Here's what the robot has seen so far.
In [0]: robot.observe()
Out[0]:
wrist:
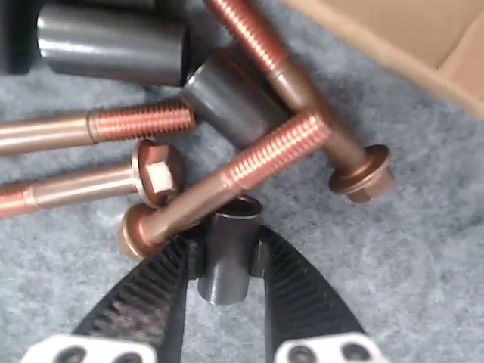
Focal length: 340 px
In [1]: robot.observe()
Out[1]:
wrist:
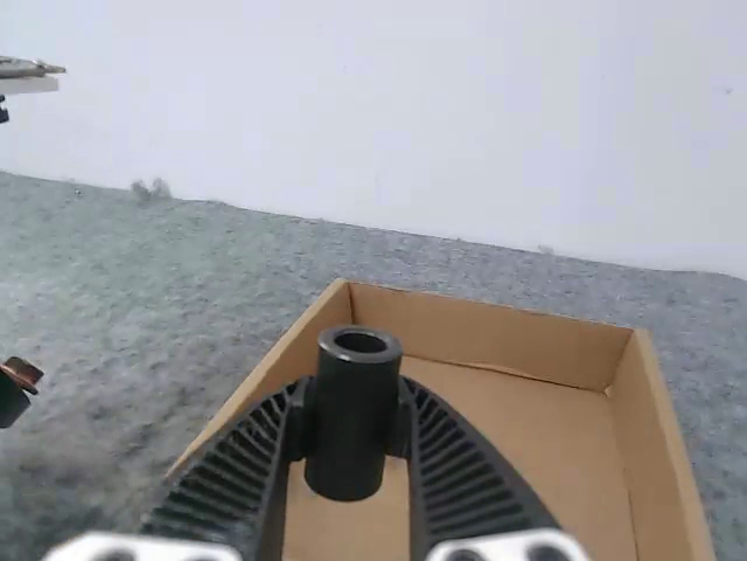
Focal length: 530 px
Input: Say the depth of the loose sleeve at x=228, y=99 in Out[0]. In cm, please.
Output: About 9.6 cm.
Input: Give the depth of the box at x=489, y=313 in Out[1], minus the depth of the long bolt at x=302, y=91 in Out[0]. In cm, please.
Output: 16.1 cm.
